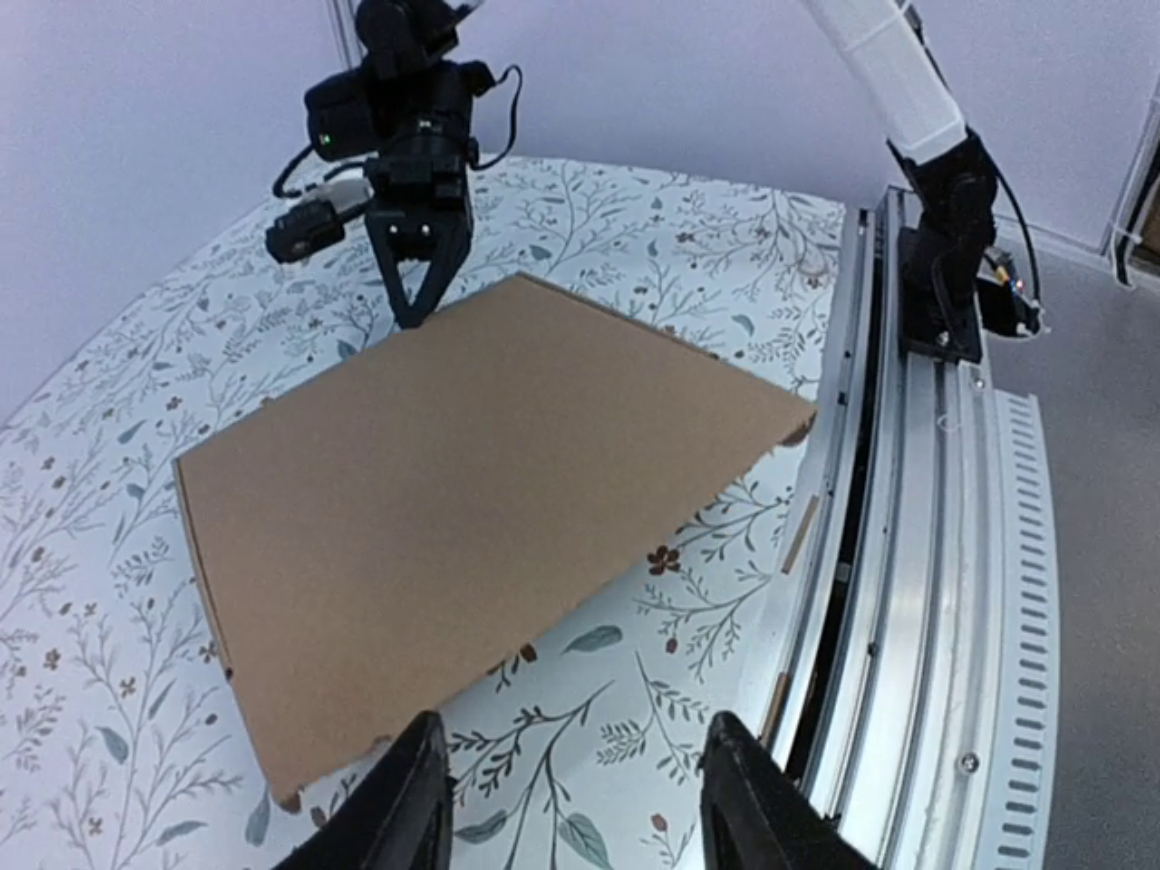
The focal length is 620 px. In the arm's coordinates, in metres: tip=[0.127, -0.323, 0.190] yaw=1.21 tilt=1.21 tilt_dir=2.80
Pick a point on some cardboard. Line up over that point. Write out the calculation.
Cardboard: at (392, 526)
Going straight down, the gripper lands at: (599, 847)
Error right in the picture ≈ -0.087 m
Error up in the picture ≈ 0.124 m
Picture right, in the arm's axes = (cos(yaw), sin(yaw)) = (cos(1.21), sin(1.21)) = (0.353, 0.936)
Picture up, in the arm's axes = (-sin(yaw), cos(yaw)) = (-0.936, 0.353)
Move = error right × picture right + error up × picture up = -0.087 × (0.353, 0.936) + 0.124 × (-0.936, 0.353) = (-0.147, -0.038) m
Goal = tip + move = (0.127, -0.323) + (-0.147, -0.038) = (-0.020, -0.361) m
Length of the move = √((-0.147)² + (-0.038)²) = 0.152 m
Lined up to begin with (within 0.02 m)? 0.152 ≥ 0.02, so no
